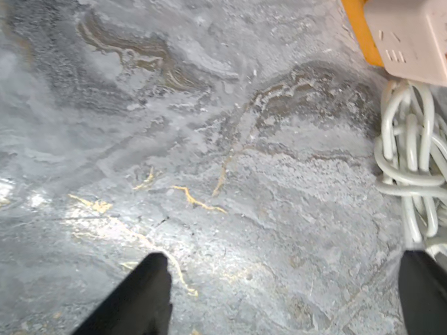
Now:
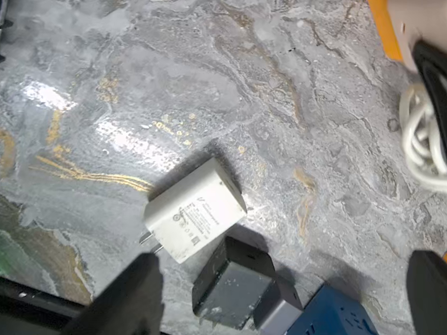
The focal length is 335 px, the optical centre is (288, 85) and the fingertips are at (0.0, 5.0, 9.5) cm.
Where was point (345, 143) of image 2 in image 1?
[245, 293]
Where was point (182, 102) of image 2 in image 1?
[41, 304]
